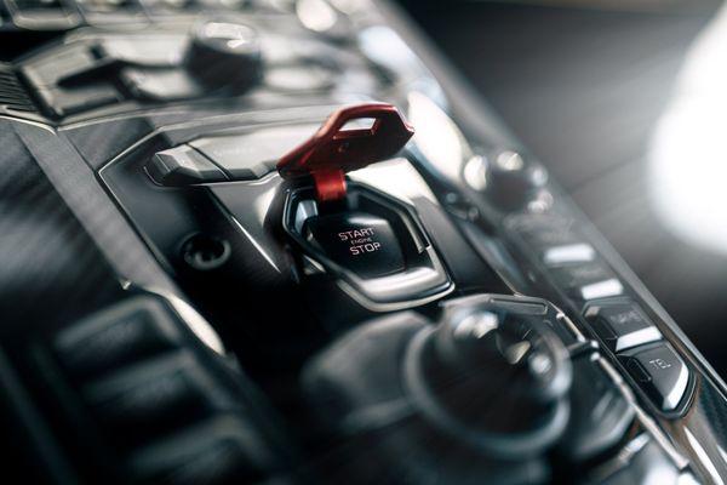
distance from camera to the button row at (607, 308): 325 millimeters
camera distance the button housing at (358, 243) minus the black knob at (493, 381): 48 millimeters
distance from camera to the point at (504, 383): 253 millimeters
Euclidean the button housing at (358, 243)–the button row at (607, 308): 95 millimeters
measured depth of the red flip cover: 298 millimeters
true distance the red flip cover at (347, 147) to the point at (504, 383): 95 millimeters
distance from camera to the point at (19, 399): 238 millimeters
